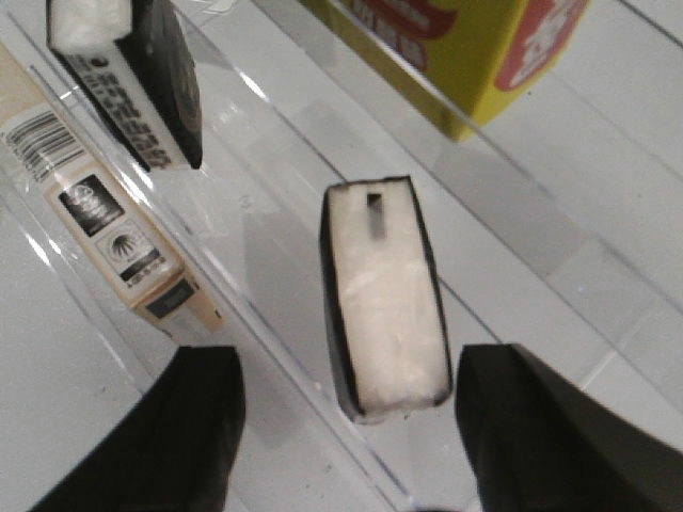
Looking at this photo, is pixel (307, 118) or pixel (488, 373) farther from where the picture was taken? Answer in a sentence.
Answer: Between pixel (307, 118) and pixel (488, 373), the object deeper in the scene is pixel (307, 118).
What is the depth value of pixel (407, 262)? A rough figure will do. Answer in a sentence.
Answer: The z-distance from the camera to pixel (407, 262) is 12 cm.
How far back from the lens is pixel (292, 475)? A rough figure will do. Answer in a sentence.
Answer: Looking through the camera, pixel (292, 475) is about 24 cm away.
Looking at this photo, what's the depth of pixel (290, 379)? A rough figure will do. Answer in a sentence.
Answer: The distance between the camera and pixel (290, 379) comes out to 26 cm.
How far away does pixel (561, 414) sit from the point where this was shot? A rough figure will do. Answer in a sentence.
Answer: Pixel (561, 414) lies at roughly 8 cm from the camera.
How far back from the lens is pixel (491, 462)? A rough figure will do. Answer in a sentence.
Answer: Seen from the camera, pixel (491, 462) lies at a depth of 9 cm.
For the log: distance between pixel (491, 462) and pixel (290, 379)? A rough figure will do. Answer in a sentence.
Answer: The vector from pixel (491, 462) to pixel (290, 379) has a length of 18 cm.
